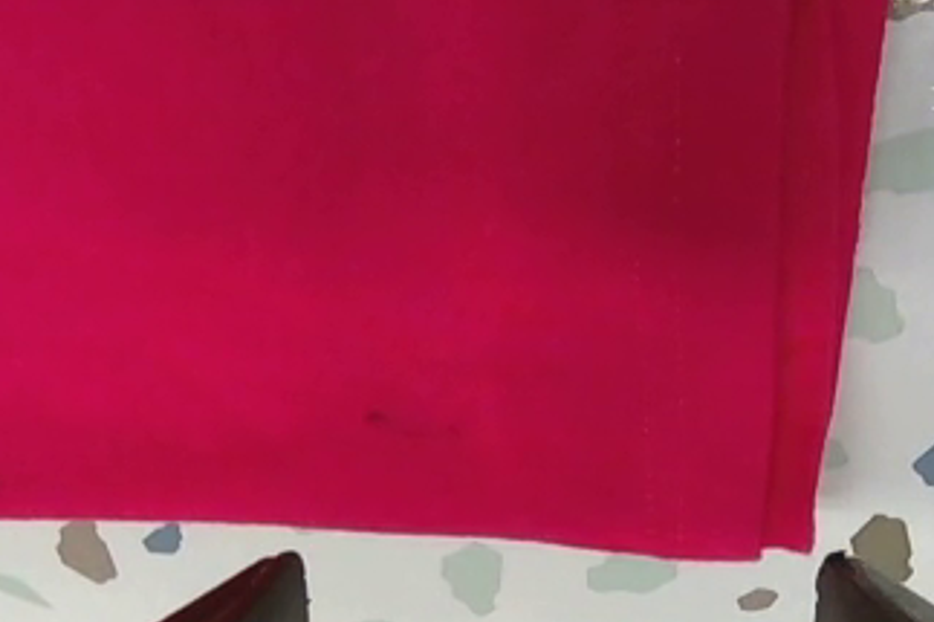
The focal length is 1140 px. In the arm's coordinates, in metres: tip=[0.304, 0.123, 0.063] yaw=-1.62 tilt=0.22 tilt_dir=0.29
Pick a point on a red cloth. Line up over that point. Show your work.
Red cloth: pixel (195, 125)
Going straight down, the gripper lands at: (585, 355)
Gap right in the picture ≈ -0.058 m
Gap up in the picture ≈ 0.039 m
Picture right, in the arm's axes = (cos(yaw), sin(yaw)) = (cos(-1.62), sin(-1.62)) = (-0.049, -0.999)
Picture up, in the arm's axes = (-sin(yaw), cos(yaw)) = (0.999, -0.049)
Move = gap right × picture right + gap up × picture up = -0.058 × (-0.049, -0.999) + 0.039 × (0.999, -0.049) = (0.042, 0.056) m
Target = tip + move = (0.304, 0.123) + (0.042, 0.056) = (0.346, 0.179) m
Length of the move = √(0.042² + 0.056²) = 0.070 m
Already lined up (within 0.02 m)? 0.070 ≥ 0.02, so no
